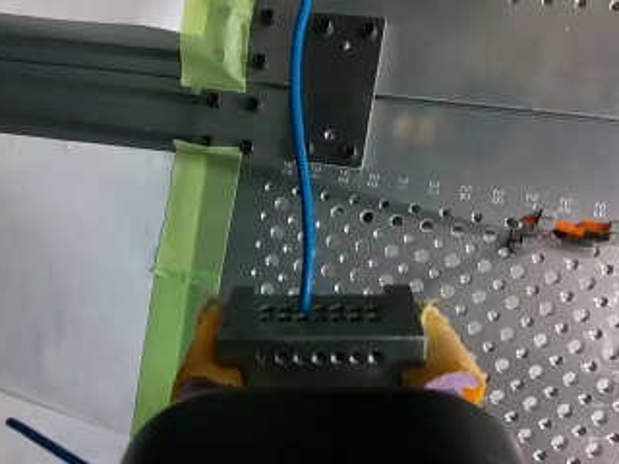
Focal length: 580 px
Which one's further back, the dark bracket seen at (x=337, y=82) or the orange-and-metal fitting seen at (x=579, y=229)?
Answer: Probably the dark bracket.
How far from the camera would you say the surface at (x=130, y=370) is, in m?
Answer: I'd say 0.421 meters.
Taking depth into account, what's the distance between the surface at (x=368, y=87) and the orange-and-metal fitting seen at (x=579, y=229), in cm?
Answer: Around 20.7 centimeters, point to point.
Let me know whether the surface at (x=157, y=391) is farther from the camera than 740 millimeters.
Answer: No
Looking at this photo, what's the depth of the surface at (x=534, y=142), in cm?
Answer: Close to 36.9 centimeters.
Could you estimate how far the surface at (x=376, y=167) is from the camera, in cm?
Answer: Close to 39.0 centimeters.
